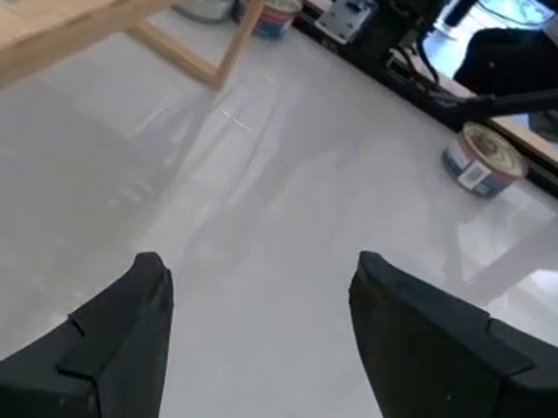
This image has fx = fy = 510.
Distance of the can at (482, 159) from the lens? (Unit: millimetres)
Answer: ~548 millimetres
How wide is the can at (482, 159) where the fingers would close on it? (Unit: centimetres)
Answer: ~7.4 centimetres
